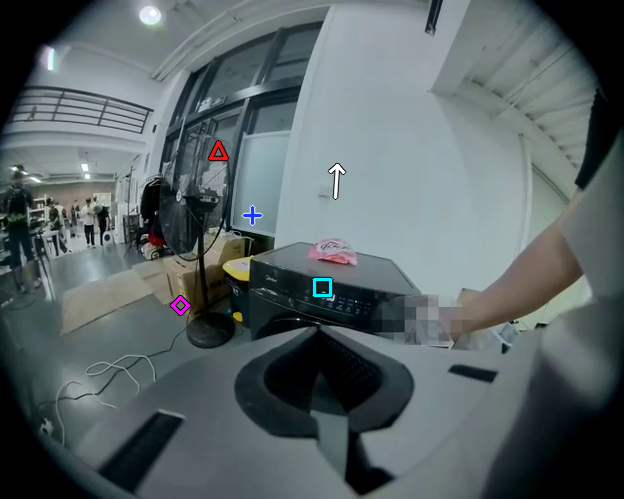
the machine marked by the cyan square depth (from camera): 42.6 cm
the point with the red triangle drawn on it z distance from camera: 164.8 cm
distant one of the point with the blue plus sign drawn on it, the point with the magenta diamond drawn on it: the point with the blue plus sign drawn on it
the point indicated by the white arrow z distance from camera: 103.2 cm
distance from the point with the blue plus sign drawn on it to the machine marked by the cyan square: 160.4 cm
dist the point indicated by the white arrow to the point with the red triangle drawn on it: 184.1 cm
